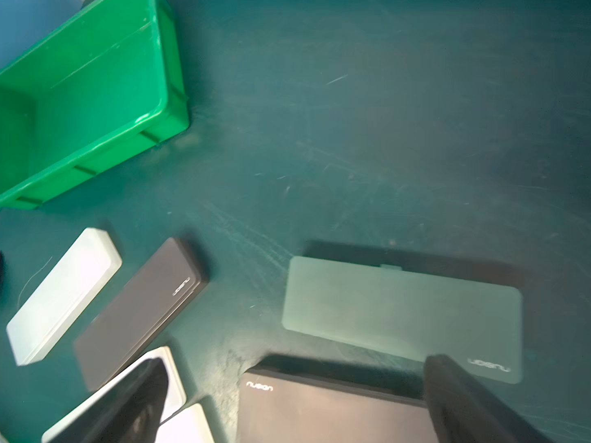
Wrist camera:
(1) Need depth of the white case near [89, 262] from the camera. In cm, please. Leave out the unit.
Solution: 38.2
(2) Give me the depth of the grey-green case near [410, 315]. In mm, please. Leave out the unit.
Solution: 241
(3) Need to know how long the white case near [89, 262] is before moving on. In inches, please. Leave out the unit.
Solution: 8.3
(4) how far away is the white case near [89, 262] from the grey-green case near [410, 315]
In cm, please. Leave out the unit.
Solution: 41.0
